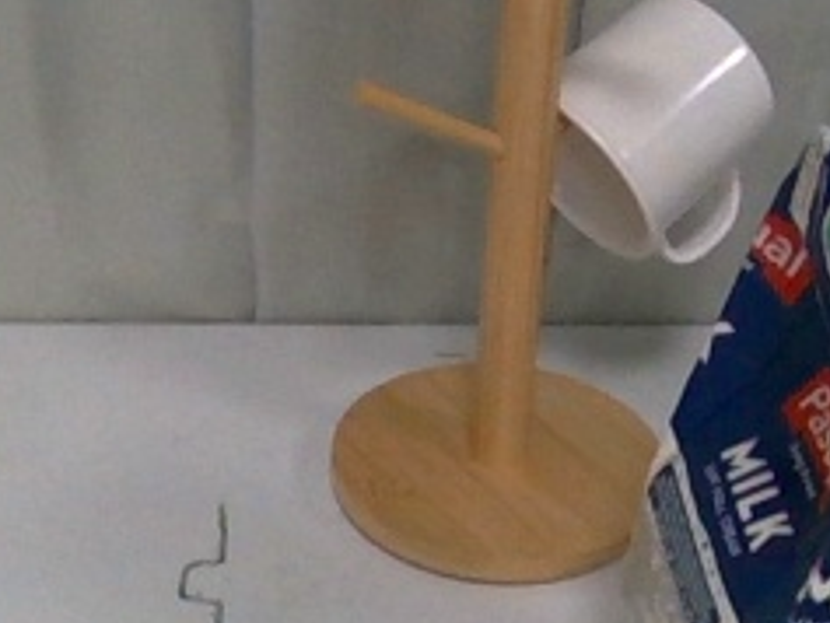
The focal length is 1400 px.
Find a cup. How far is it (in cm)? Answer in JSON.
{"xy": [667, 96], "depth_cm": 44.8}
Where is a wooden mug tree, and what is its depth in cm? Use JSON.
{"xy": [495, 470], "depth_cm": 51.0}
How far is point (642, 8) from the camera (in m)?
0.471
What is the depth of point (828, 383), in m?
0.288
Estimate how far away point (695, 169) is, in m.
0.460
